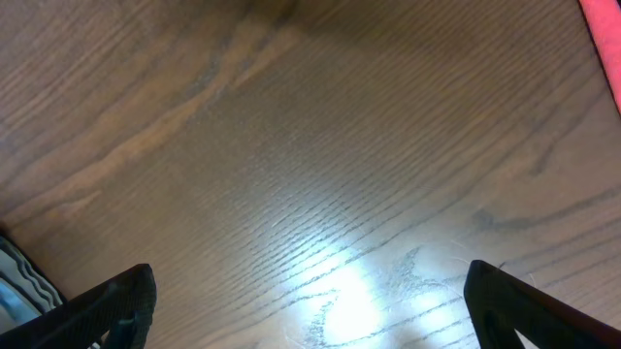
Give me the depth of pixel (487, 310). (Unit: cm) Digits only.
8.2
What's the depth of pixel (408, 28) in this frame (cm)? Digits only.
21.8
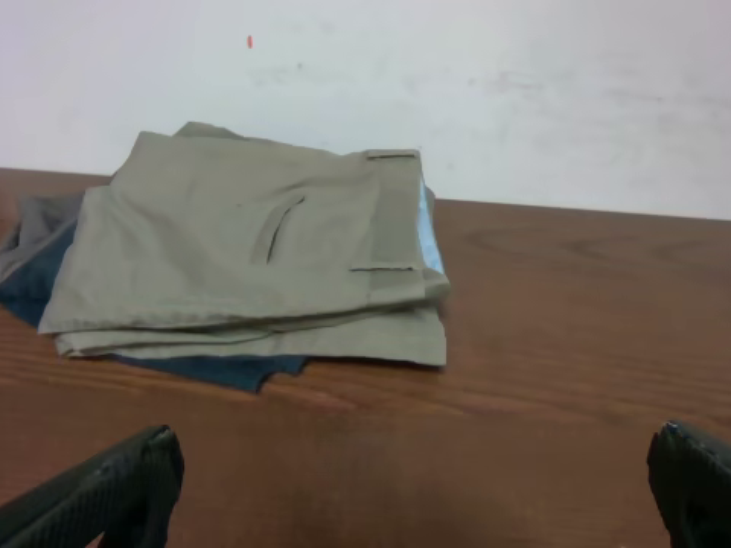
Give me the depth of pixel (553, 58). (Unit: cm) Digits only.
51.3
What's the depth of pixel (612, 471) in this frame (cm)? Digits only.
27.8
